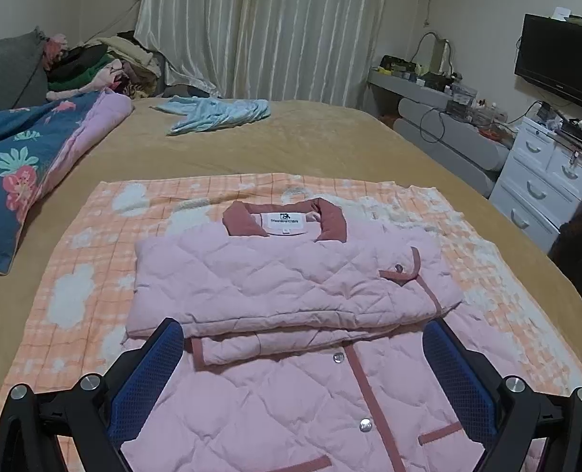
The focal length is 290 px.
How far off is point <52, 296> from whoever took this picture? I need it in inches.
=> It's 14.6 inches away.
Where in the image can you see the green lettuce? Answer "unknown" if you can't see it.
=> unknown
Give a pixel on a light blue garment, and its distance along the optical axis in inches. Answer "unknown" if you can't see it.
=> <216, 113>, 43.9 inches
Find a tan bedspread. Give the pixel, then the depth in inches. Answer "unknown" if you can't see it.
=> <349, 148>, 41.4 inches
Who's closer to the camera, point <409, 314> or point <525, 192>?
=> Point <409, 314>.
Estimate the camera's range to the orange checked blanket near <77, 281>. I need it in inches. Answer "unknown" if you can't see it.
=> Roughly 16.0 inches.
